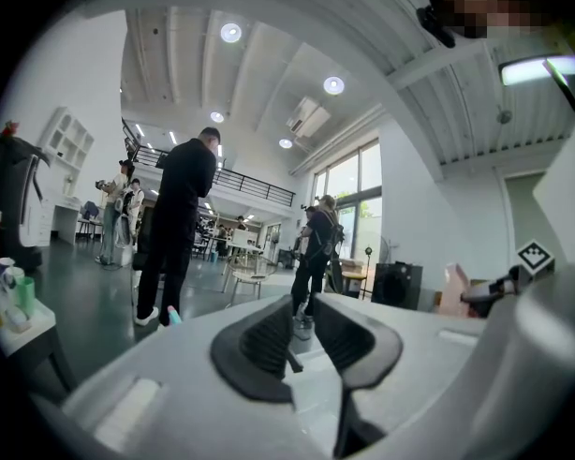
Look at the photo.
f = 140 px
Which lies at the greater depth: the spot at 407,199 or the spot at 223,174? spot at 223,174
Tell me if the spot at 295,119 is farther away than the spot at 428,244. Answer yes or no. Yes
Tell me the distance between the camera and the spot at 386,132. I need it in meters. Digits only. 2.70
